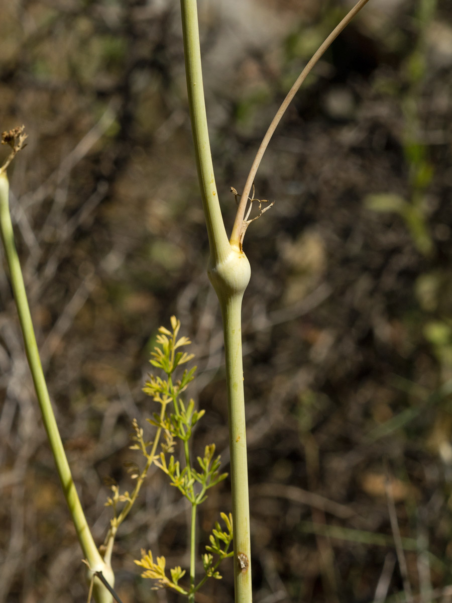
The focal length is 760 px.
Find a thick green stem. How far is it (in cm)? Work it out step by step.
Position in the image: (230, 311)
Endpoints: (230, 254), (244, 601)
Apparent size = √((244 - 230)² + (601 - 254)²) = 347 px
Physical size ≈ 11.0 cm
Depth = focal length × physical size / apparent size = 760 × 11.0 / 347 = 24.1 cm
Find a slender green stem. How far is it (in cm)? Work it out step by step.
Position in the image: (133, 494)
Endpoints: (103, 558), (165, 404)
Apparent size = √((165 - 103)² + (558 - 404)²) = 166 px
Physical size ≈ 6.1 cm
Depth = focal length × physical size / apparent size = 760 × 6.1 / 166 = 27.9 cm
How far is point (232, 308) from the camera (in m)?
0.243
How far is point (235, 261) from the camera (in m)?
0.242
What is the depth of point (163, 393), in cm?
28.8
